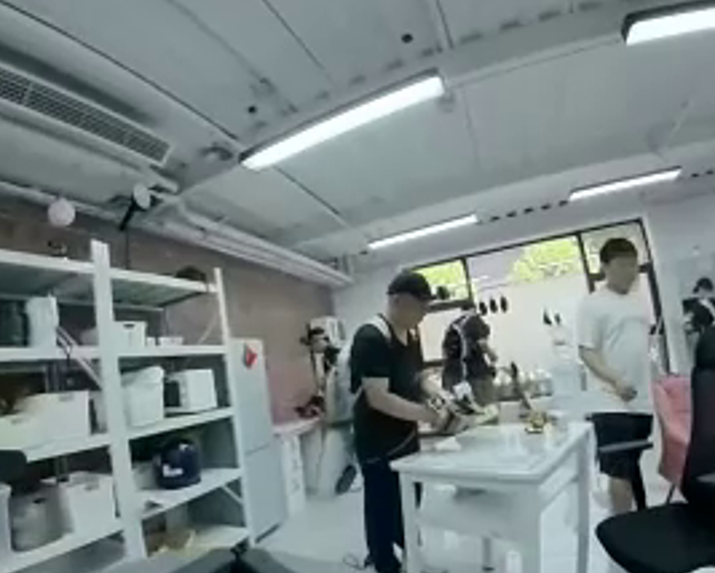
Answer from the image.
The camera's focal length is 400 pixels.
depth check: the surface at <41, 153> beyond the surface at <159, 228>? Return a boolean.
false

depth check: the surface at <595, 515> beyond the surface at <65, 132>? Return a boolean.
true

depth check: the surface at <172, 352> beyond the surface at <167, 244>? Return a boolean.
false

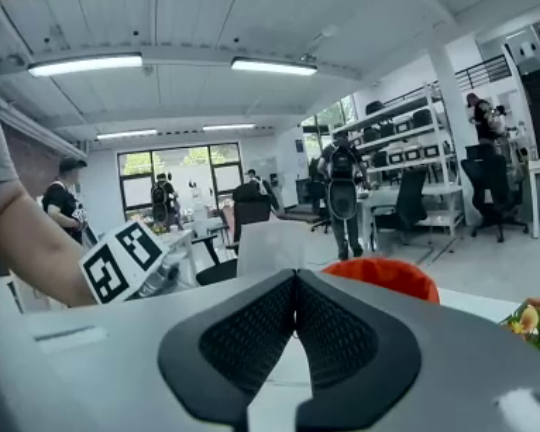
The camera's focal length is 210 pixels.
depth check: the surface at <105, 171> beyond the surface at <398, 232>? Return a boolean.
true

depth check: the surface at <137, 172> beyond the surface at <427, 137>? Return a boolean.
true

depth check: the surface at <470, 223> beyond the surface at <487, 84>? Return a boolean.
false

